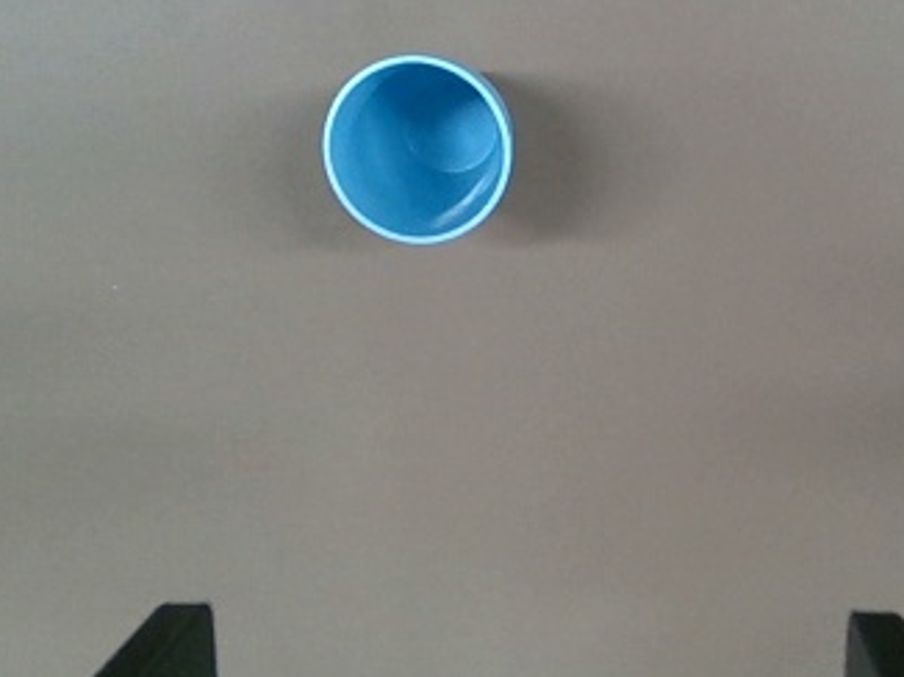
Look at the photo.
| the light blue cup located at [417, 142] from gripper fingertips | 40.3 centimetres |
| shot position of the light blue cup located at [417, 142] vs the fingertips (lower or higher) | higher |
